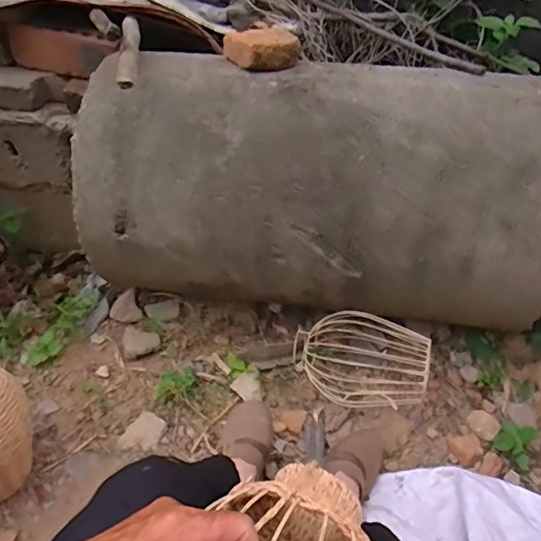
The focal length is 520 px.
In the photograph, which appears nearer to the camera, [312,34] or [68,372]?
[68,372]

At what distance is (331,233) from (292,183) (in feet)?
0.358

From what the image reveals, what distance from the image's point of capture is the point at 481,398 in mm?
1057

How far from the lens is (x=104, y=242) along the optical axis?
97.3cm

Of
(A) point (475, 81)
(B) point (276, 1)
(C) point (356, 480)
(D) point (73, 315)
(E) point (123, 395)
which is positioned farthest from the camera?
(B) point (276, 1)

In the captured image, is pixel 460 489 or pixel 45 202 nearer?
pixel 460 489

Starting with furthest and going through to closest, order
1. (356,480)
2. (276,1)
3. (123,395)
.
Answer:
(276,1), (123,395), (356,480)

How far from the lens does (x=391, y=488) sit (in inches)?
35.06

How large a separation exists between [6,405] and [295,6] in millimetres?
1122

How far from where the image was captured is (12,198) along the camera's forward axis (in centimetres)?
129.9

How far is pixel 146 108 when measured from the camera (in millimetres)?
922

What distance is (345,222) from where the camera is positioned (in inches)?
34.92

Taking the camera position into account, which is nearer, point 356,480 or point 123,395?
point 356,480

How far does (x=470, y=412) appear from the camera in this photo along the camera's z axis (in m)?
1.011

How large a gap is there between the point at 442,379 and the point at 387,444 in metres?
0.205

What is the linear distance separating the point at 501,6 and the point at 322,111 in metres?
0.963

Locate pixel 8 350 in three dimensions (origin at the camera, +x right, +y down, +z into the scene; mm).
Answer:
(-564, 172, 1126)

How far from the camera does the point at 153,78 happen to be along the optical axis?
3.141 ft

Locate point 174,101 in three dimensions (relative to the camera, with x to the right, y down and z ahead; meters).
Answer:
(-0.169, -0.298, 0.919)

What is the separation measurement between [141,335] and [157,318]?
53 mm

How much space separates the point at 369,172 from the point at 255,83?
0.270 m

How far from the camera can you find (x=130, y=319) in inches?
46.59

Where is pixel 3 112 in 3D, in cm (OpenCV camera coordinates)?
(-57.8, -34.3, 113.3)
